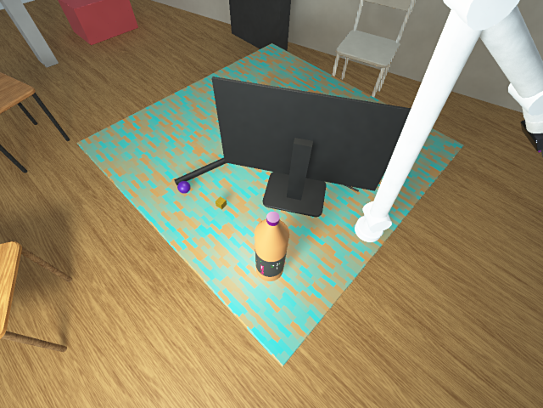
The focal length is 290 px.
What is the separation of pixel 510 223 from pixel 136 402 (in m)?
2.516

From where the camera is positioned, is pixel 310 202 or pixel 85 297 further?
pixel 85 297

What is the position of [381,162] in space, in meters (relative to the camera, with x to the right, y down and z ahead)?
(0.327, -0.122, 0.852)

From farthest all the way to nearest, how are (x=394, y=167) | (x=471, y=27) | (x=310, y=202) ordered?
(x=310, y=202), (x=394, y=167), (x=471, y=27)

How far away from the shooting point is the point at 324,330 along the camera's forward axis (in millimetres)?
1569

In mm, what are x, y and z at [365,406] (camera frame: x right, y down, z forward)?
(452, 976, 1382)

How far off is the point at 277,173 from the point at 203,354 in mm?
1040

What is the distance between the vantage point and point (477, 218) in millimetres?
2007

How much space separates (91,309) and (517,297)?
2468 millimetres

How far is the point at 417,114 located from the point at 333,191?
54.5cm

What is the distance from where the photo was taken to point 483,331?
1589mm

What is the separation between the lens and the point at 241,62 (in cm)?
155.7

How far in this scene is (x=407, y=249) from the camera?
6.088ft

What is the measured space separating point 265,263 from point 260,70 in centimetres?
114.8

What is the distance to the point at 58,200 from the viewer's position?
1.984 metres

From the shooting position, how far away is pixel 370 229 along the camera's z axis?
907 mm

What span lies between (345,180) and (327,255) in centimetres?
25.4

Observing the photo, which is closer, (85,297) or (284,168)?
(284,168)

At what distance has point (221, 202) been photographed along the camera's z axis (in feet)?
3.318

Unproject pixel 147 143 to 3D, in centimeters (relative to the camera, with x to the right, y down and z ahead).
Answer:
(-52.0, -25.4, 119.9)

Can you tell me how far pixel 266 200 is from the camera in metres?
1.045

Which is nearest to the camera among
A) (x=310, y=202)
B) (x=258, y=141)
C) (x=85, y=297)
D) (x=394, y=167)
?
(x=394, y=167)
